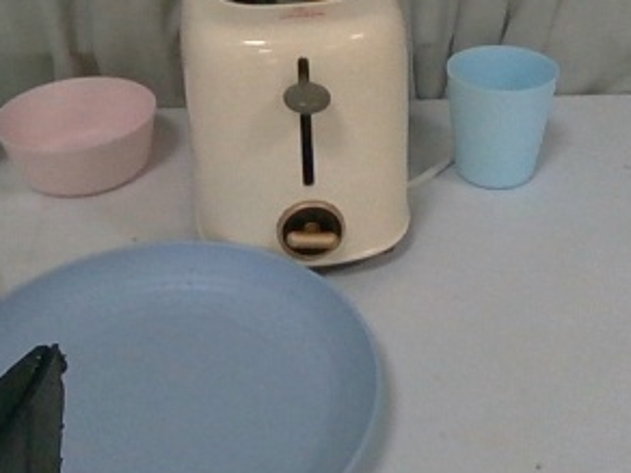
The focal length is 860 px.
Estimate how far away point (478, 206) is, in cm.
60.0
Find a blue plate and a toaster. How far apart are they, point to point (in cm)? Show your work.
Blue plate: pixel (225, 394), depth: about 44.5 cm
Toaster: pixel (297, 83), depth: about 46.4 cm
Offset in the image plane: about 16.7 cm
Depth offset = 46.4 - 44.5 = 1.9 cm
Straight-line distance = sqrt(offset in the image plane^2 + depth offset^2) = sqrt(16.7^2 + 1.9^2) = 16.8 cm
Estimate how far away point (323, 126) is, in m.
0.48
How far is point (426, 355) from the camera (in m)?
0.47
